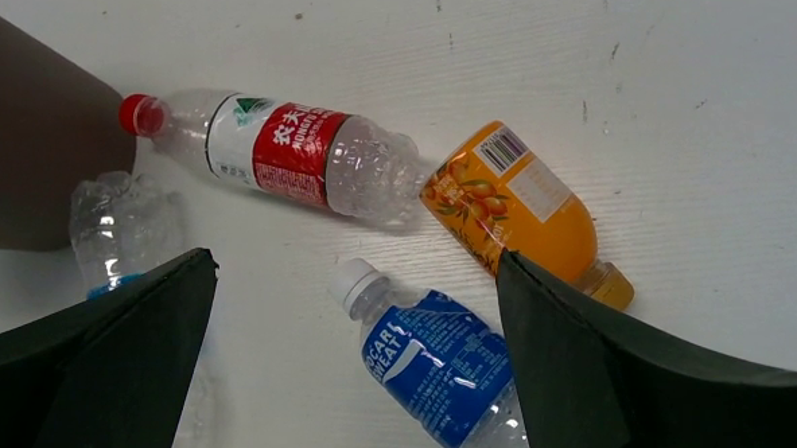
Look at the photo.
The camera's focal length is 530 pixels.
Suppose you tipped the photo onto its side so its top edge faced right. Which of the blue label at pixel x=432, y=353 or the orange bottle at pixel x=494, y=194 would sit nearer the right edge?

the orange bottle

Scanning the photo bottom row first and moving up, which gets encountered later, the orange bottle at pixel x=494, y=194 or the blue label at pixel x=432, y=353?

the orange bottle

